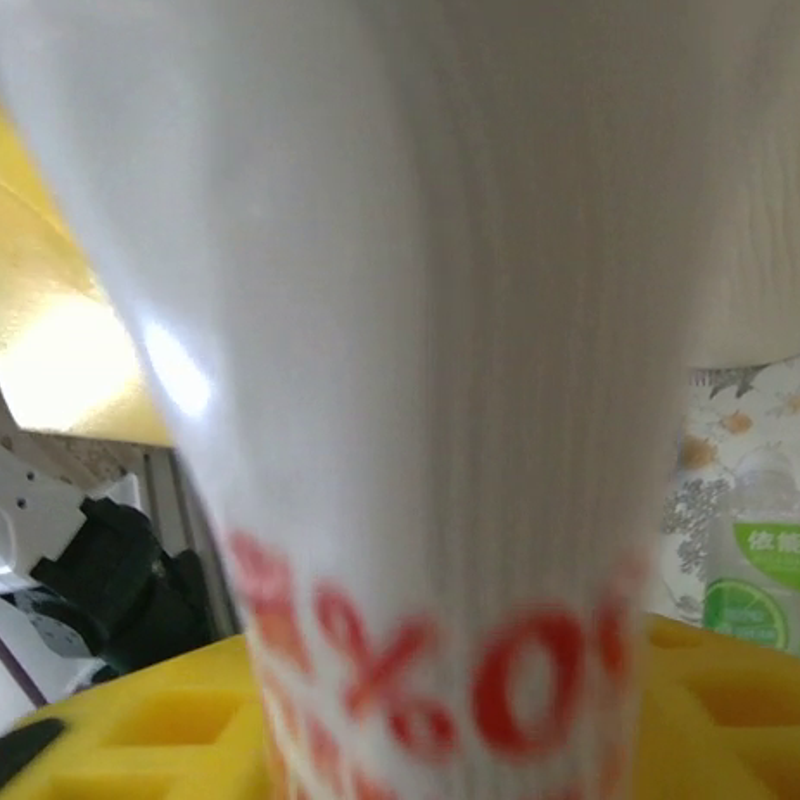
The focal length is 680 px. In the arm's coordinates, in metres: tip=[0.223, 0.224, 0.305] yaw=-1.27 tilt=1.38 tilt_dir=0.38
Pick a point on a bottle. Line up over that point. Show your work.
Bottle: at (764, 567)
Spot straight below the gripper: below the image
Offset right in the image ≈ 0.073 m
Offset up in the image ≈ 0.157 m
Image right, in the arm's axes = (cos(yaw), sin(yaw)) = (cos(-1.27), sin(-1.27)) = (0.296, -0.955)
Image up, in the arm's axes = (-sin(yaw), cos(yaw)) = (0.955, 0.296)
Move = offset right × image right + offset up × image up = 0.073 × (0.296, -0.955) + 0.157 × (0.955, 0.296) = (0.172, -0.023) m
Goal = tip + move = (0.223, 0.224) + (0.172, -0.023) = (0.395, 0.201) m
Distance to move = √(0.172² + (-0.023)²) = 0.174 m
Already lined up (within 0.02 m)? 0.174 ≥ 0.02, so no
